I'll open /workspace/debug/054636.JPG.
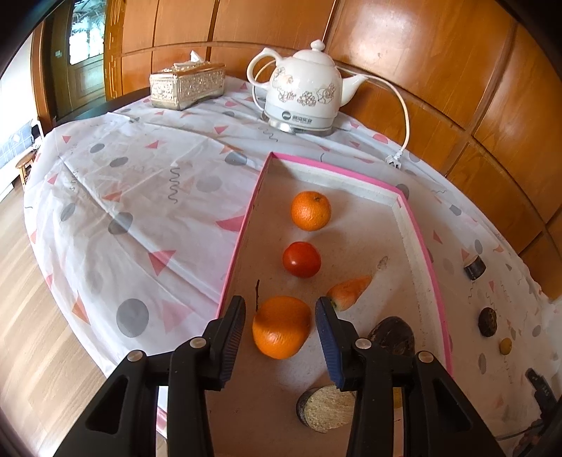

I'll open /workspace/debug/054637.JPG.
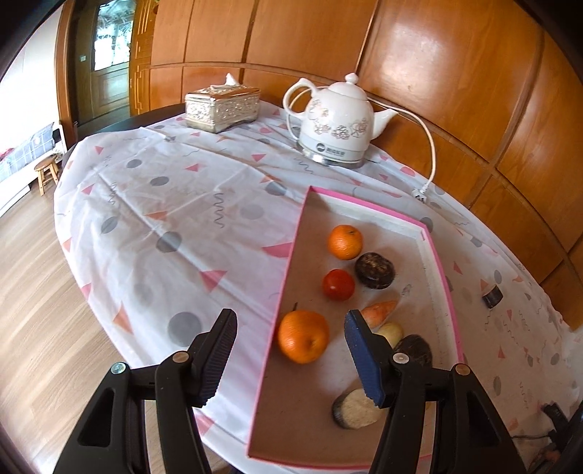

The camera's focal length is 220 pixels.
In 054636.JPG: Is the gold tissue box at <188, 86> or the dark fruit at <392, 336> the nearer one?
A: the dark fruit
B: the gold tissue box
A: the dark fruit
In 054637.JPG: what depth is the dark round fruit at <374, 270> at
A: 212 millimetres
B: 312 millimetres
A: 212 millimetres
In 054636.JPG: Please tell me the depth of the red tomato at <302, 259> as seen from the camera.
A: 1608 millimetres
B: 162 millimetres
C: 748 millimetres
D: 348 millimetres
B: 162 millimetres
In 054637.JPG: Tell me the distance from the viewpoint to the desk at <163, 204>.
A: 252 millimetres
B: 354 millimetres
A: 252 millimetres
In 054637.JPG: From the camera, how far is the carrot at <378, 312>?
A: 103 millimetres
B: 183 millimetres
B: 183 millimetres
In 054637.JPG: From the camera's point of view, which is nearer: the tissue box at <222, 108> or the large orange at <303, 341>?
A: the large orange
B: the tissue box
A: the large orange
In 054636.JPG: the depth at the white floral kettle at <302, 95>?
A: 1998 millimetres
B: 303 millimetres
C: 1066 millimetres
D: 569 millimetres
B: 303 millimetres
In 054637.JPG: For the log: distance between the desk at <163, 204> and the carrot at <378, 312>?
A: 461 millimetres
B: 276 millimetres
B: 276 millimetres
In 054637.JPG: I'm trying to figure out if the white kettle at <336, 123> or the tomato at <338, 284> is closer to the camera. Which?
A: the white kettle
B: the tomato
B: the tomato
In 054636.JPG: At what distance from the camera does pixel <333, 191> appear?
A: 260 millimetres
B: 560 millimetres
A: 260 millimetres
